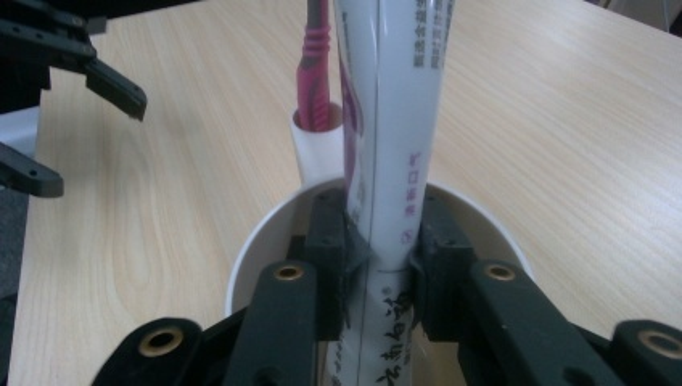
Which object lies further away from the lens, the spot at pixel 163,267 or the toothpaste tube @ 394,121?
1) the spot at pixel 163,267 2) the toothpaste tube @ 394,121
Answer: 1
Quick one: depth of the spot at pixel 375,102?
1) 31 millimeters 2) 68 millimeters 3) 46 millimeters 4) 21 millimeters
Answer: 2
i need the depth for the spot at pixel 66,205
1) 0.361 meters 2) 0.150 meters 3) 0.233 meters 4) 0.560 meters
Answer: 3
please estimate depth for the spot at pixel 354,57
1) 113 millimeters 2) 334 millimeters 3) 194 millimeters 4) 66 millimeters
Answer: 4
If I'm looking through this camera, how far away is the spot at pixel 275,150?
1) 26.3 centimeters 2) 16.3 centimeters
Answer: 1
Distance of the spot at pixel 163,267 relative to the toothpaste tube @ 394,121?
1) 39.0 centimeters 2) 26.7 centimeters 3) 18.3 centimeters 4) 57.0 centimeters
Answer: 3
